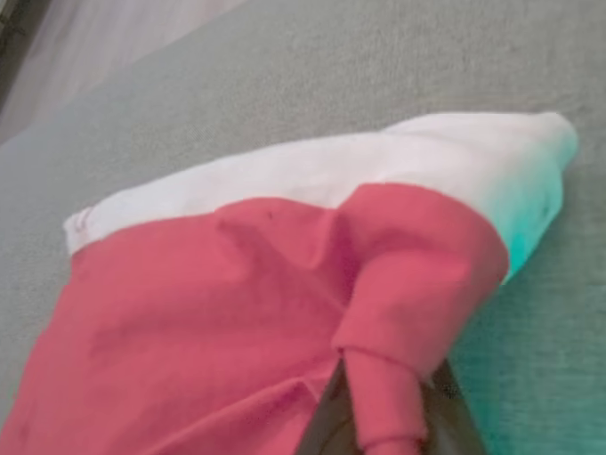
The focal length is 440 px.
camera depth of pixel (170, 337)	10.7 centimeters
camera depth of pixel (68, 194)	28.1 centimeters
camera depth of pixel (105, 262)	13.9 centimeters
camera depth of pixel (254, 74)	20.9 centimeters
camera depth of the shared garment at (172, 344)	10.5 centimeters
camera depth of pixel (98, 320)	11.9 centimeters
